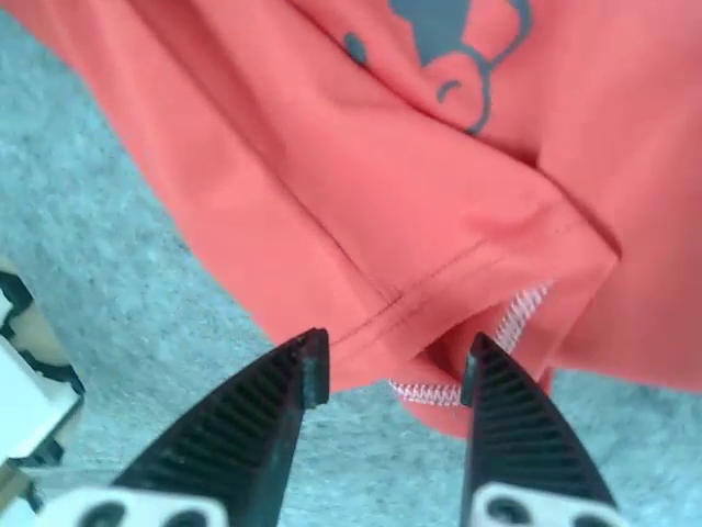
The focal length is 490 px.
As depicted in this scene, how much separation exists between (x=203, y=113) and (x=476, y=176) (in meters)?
0.09

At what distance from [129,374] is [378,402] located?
0.12m

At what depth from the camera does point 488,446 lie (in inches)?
3.50

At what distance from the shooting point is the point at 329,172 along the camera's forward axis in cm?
16.5

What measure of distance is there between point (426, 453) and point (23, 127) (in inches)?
8.27

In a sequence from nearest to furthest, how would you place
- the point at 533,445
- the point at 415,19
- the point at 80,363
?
1. the point at 533,445
2. the point at 415,19
3. the point at 80,363

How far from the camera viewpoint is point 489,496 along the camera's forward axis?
0.07 meters

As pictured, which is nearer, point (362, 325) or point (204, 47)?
point (204, 47)

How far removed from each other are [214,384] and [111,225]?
0.08 m

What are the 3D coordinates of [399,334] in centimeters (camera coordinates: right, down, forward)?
(1.3, 2.4, 16.8)

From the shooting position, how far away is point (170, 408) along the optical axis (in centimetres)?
23.8

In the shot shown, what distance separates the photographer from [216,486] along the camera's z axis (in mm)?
80

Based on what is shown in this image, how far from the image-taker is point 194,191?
172 mm

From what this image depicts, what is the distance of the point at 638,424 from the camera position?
0.658 feet

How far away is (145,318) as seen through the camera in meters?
0.21

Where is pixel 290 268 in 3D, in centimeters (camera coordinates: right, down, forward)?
(-2.6, 0.2, 18.3)

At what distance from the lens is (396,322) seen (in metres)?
0.17

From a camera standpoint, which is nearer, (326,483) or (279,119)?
(279,119)

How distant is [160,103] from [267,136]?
3.4cm

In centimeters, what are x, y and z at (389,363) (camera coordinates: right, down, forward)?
(1.0, 3.4, 17.0)

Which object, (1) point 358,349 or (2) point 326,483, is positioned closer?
(1) point 358,349

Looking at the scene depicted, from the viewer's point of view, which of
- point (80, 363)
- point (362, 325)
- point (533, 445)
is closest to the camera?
point (533, 445)

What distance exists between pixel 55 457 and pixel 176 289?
149 mm
